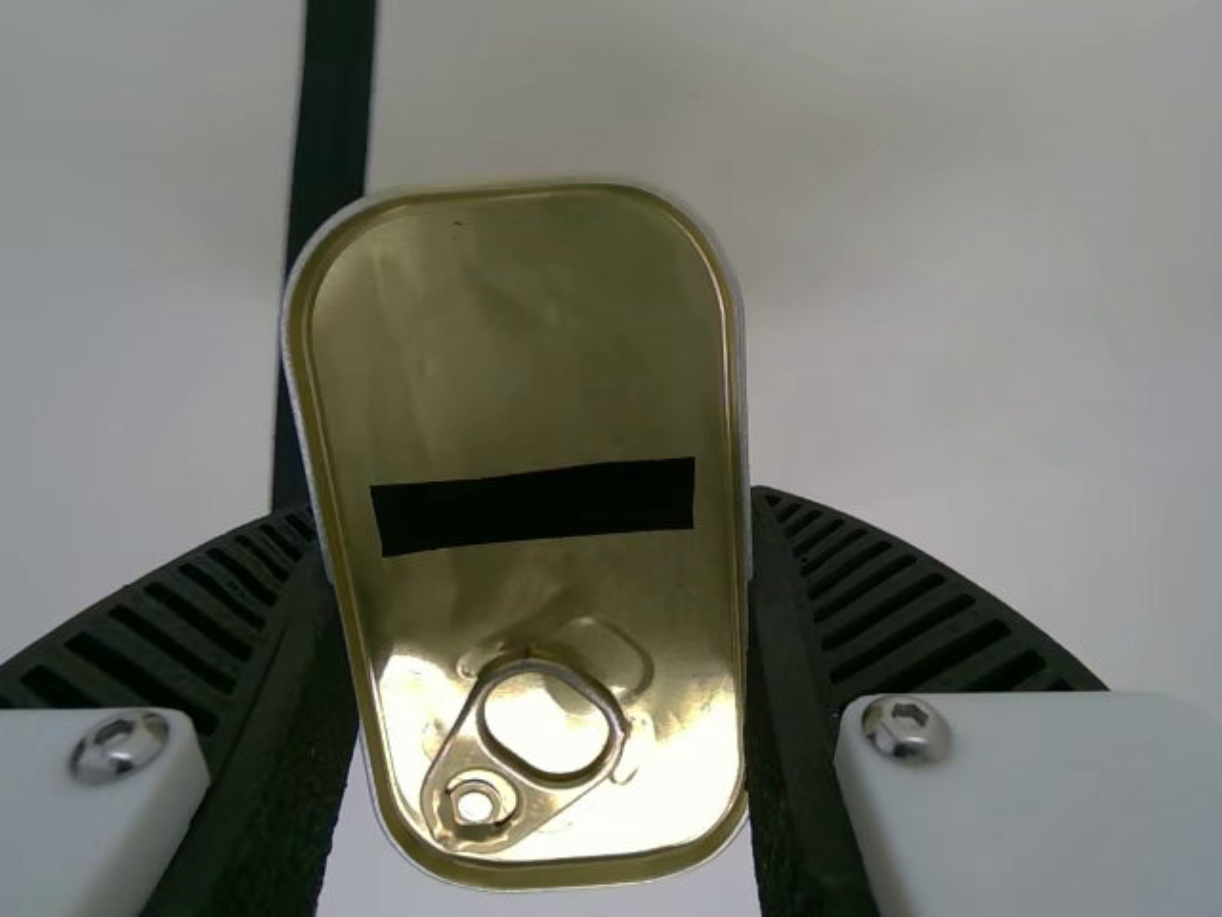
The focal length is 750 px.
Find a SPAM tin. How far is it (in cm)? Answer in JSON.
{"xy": [514, 362], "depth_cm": 9.3}
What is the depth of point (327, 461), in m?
0.094
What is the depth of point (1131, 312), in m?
0.207
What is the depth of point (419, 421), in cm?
9.3
